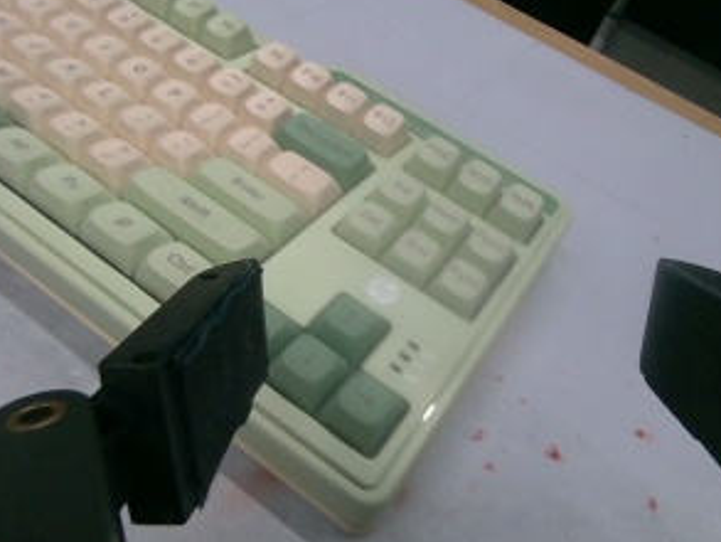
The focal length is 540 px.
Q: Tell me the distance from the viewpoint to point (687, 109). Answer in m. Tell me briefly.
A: Approximately 0.430 meters.
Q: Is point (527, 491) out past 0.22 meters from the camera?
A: no
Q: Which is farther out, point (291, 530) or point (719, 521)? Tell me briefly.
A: Point (719, 521) is more distant.
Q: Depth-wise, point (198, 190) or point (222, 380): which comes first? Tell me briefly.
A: Point (222, 380) is closer.
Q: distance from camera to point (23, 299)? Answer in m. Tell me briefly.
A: About 0.178 meters from the camera.
